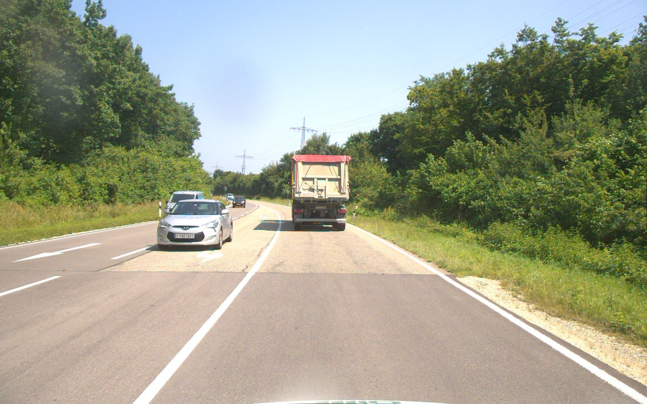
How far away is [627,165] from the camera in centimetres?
1794

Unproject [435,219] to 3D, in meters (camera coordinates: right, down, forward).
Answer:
(5.88, 1.08, 30.02)

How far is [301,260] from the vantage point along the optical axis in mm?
13233

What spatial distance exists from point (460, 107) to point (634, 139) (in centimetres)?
2373

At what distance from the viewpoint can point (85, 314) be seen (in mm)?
7162

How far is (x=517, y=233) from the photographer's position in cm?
1696

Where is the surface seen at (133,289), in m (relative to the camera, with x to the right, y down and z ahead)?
(-3.23, 1.43, 8.99)

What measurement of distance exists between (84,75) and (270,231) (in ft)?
103

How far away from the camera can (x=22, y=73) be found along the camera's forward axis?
125 ft

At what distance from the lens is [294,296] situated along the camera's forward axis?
8.57 metres

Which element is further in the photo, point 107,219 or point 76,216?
point 107,219

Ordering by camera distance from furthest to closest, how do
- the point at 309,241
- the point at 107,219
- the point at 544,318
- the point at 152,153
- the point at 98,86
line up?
the point at 152,153 > the point at 98,86 > the point at 107,219 > the point at 309,241 > the point at 544,318

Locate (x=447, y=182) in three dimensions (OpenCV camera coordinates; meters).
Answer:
(6.64, -0.88, 30.51)

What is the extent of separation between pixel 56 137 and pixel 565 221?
152ft

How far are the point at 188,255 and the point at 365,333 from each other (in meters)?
8.81

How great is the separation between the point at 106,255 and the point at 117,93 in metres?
40.2

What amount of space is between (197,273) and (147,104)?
215 feet

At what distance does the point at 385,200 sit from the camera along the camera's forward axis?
47067 mm

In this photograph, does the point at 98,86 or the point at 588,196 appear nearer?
the point at 588,196

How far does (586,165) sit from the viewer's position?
56.0ft

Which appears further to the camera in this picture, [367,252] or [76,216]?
[76,216]

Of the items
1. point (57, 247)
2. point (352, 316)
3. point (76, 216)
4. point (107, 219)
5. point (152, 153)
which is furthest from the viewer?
point (152, 153)

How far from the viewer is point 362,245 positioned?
58.1 ft
